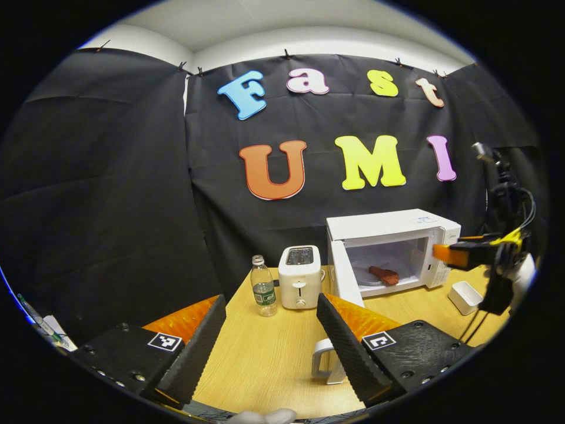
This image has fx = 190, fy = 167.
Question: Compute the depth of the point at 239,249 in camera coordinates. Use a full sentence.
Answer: Relative to the camera, the point at 239,249 sits at a depth of 34.0 inches.

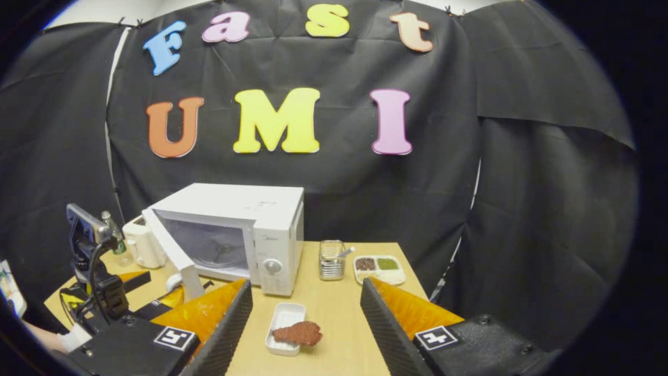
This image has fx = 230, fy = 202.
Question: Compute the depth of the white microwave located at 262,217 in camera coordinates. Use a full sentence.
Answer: Relative to the camera, the white microwave located at 262,217 sits at a depth of 19.0 inches.

